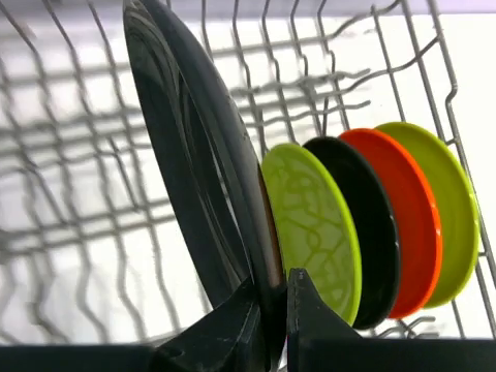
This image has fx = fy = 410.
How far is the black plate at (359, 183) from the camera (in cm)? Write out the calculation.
True span ≈ 12.4 cm
Edge pixels: (337, 138), (386, 317)
Span in pixels = sqrt((386 - 337)^2 + (317 - 138)^2) = 186 px
Depth = focal length * true span / span in pixels = 410 * 12.4 / 186 = 27.3 cm
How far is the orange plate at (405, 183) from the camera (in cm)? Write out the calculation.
True span ≈ 12.2 cm
Edge pixels: (376, 130), (425, 303)
Span in pixels = sqrt((425 - 376)^2 + (303 - 130)^2) = 180 px
Depth = focal length * true span / span in pixels = 410 * 12.2 / 180 = 27.8 cm
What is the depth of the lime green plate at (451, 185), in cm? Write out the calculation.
True span ≈ 11.9 cm
Edge pixels: (415, 125), (460, 289)
Span in pixels = sqrt((460 - 415)^2 + (289 - 125)^2) = 170 px
Depth = focal length * true span / span in pixels = 410 * 11.9 / 170 = 28.7 cm
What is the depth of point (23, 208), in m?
0.323
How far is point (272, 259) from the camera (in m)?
0.116
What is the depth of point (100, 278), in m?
0.332
